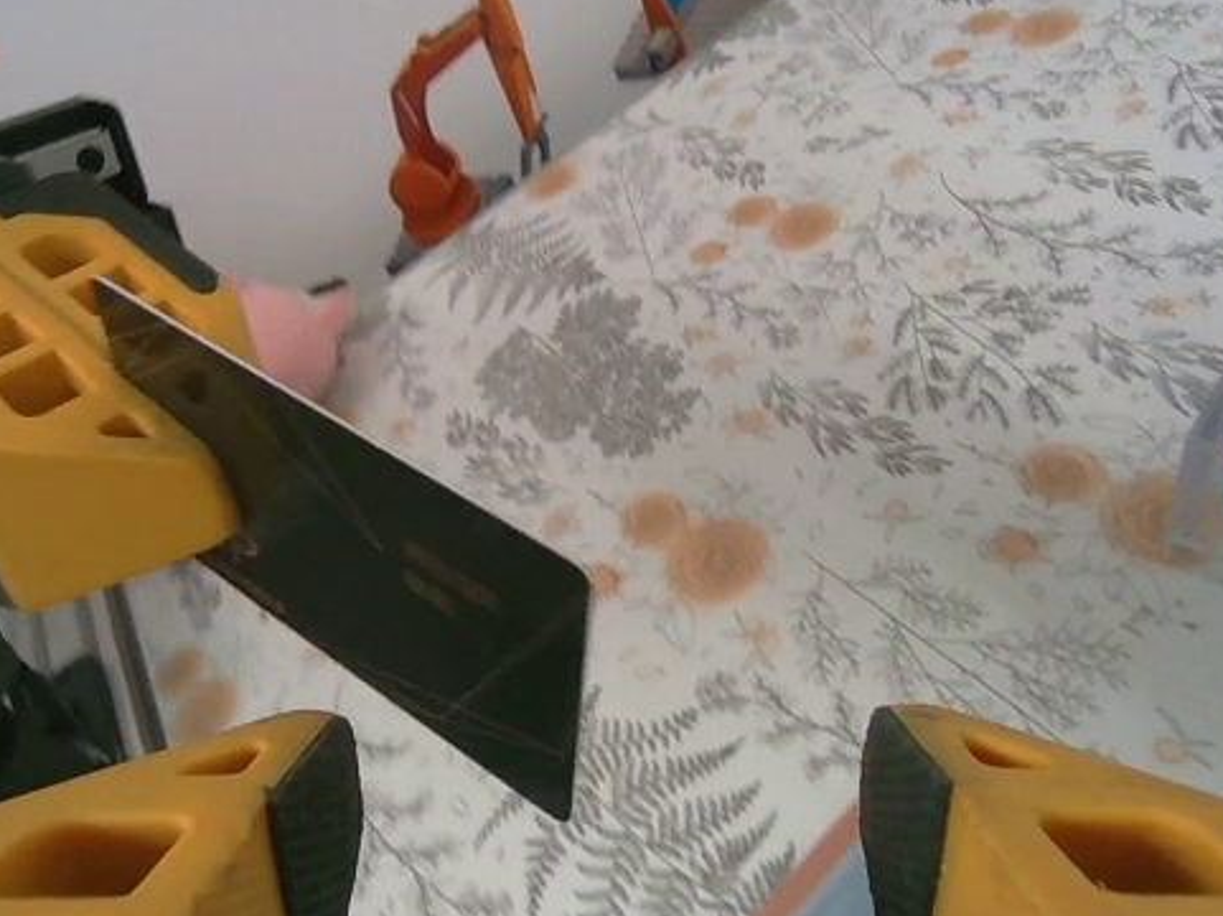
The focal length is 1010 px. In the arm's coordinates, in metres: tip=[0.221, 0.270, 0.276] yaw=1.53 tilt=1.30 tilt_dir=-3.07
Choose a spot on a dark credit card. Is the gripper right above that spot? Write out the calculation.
Dark credit card: at (413, 586)
Spot straight below the gripper: below the picture
Error right in the picture ≈ -0.029 m
Error up in the picture ≈ 0.031 m
Picture right, in the arm's axes = (cos(yaw), sin(yaw)) = (cos(1.53), sin(1.53)) = (0.041, 0.999)
Picture up, in the arm's axes = (-sin(yaw), cos(yaw)) = (-0.999, 0.041)
Move = error right * picture right + error up * picture up = -0.029 * (0.041, 0.999) + 0.031 * (-0.999, 0.041) = (-0.032, -0.028) m
Goal = tip + move = (0.221, 0.270) + (-0.032, -0.028) = (0.189, 0.242) m
Distance to move = sqrt((-0.032)^2 + (-0.028)^2) = 0.043 m
Lined up (within 0.02 m)? 0.043 >= 0.02, so no
